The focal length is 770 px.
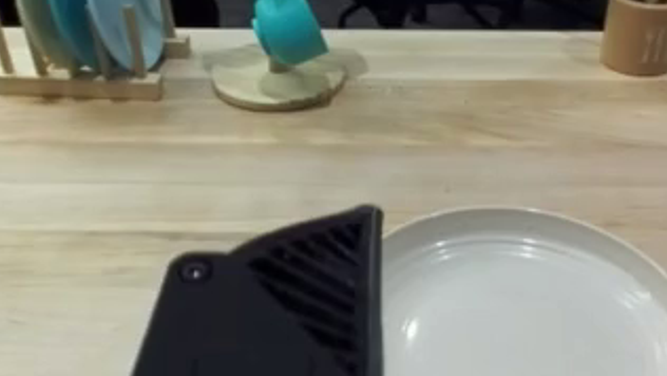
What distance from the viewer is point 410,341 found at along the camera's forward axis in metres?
0.388

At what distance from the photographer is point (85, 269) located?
0.438 m

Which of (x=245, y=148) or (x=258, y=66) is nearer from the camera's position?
(x=245, y=148)

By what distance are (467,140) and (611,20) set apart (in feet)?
0.556

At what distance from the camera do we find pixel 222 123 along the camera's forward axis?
0.552m

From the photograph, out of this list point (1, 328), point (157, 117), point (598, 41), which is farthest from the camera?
point (598, 41)

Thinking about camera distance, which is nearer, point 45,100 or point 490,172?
point 490,172

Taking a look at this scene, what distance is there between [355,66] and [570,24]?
209.4 centimetres

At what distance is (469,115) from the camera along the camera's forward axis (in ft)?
1.802

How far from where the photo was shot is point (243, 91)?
0.570 m

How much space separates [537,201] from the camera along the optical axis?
47.1 cm

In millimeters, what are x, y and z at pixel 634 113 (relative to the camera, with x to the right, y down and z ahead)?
(220, -55, 546)

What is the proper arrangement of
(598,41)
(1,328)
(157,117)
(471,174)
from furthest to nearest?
(598,41) → (157,117) → (471,174) → (1,328)

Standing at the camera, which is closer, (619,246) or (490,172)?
(619,246)

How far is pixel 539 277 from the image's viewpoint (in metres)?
0.417

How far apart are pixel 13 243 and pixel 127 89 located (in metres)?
0.165

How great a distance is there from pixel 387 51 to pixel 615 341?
32.5 centimetres

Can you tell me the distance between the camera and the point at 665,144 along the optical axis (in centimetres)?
51.3

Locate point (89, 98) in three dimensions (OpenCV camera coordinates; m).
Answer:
(-0.181, -0.068, 0.586)

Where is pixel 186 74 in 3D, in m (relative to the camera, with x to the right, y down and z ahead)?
(-0.115, -0.090, 0.613)

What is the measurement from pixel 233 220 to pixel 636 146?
0.900ft

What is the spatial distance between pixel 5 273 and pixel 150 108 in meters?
0.176

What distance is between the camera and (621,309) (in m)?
0.398
